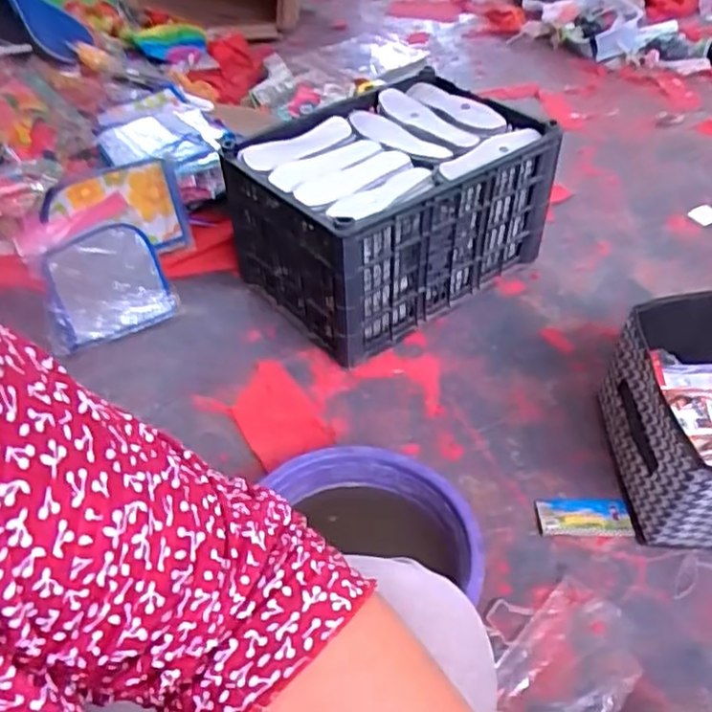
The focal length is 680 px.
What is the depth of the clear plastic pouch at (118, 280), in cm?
135.9
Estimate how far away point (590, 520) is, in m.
0.911
